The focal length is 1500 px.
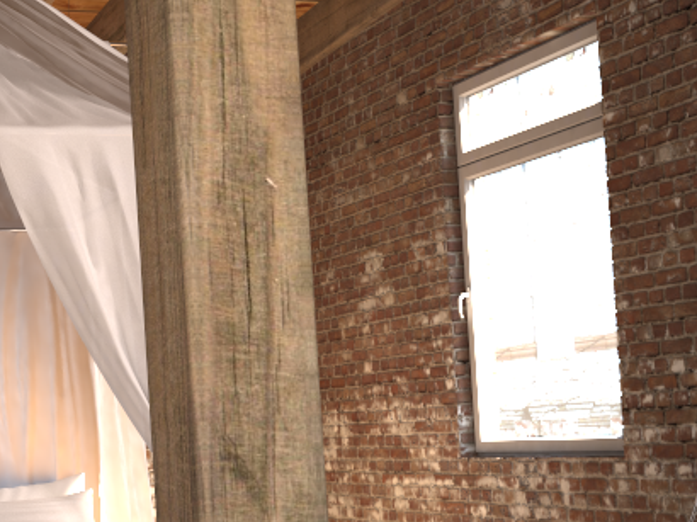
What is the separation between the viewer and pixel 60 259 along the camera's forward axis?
15.4ft

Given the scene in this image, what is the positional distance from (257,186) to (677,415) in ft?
10.2

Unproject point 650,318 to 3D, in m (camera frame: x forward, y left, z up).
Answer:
(5.94, -1.16, -0.23)

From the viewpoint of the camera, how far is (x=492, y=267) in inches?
281

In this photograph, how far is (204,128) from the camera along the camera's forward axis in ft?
10.1

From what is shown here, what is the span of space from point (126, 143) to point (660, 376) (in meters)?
2.35

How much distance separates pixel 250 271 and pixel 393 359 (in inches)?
188

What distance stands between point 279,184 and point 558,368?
12.2ft

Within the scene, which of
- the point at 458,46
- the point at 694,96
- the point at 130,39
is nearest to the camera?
the point at 130,39

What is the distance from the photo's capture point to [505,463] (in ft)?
22.5

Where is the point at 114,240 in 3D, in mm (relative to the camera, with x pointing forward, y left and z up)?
(4765, 746, 66)

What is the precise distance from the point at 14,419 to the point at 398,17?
2.80 metres

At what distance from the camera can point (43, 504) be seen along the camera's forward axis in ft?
21.6

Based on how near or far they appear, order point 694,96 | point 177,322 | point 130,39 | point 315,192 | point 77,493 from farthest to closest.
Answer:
point 315,192 → point 77,493 → point 694,96 → point 130,39 → point 177,322

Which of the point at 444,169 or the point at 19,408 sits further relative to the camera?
the point at 444,169

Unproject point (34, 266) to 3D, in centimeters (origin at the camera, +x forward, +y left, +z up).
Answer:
(690, 146, -2)

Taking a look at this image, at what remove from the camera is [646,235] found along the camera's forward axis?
597 centimetres

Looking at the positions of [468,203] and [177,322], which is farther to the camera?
[468,203]

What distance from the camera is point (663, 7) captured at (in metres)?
5.88

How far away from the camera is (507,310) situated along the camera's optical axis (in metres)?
7.03

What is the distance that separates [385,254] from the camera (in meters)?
7.90

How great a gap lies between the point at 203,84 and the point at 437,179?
436 centimetres

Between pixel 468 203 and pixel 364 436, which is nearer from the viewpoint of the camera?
pixel 468 203
